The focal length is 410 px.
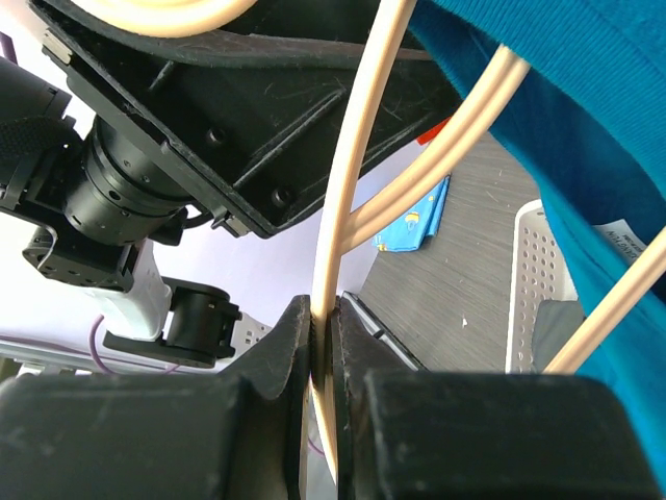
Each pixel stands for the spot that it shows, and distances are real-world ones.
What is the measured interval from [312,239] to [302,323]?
814 millimetres

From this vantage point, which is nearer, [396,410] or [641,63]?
[396,410]

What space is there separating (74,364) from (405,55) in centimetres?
88.9

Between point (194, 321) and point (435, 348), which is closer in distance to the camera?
point (194, 321)

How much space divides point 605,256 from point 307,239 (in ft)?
2.553

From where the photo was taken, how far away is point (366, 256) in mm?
957

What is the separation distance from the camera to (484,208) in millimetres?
668

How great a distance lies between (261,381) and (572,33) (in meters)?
0.093

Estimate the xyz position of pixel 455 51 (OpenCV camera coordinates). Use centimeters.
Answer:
(3.3, -5.2, 10.4)

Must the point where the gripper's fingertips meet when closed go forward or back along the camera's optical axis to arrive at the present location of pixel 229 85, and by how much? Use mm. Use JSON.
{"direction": "back", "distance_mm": 21}

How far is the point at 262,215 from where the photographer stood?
150mm

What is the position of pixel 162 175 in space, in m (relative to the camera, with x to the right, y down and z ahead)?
(-0.073, -0.035, 0.179)

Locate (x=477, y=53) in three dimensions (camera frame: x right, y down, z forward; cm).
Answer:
(3.9, -5.2, 10.5)

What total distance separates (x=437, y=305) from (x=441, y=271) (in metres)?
0.062

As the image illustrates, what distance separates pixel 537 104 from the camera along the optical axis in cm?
12.3

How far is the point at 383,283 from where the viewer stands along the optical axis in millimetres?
863

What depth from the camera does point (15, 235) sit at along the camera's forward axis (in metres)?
0.706

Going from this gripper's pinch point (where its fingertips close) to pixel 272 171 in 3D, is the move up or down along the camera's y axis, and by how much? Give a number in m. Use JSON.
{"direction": "up", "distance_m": 0.048}

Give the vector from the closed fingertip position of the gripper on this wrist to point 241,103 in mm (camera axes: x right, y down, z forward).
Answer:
(-25, -67, -18)

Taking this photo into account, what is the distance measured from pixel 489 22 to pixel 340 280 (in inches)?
35.76

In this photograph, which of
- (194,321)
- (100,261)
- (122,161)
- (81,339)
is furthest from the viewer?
(81,339)

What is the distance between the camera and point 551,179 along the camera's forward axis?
5.46 inches

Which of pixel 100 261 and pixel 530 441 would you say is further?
pixel 100 261

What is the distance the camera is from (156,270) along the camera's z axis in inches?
15.20

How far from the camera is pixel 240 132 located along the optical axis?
5.48 inches

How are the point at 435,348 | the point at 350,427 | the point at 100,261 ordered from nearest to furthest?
the point at 350,427, the point at 100,261, the point at 435,348

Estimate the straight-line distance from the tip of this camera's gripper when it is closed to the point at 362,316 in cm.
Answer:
74.0
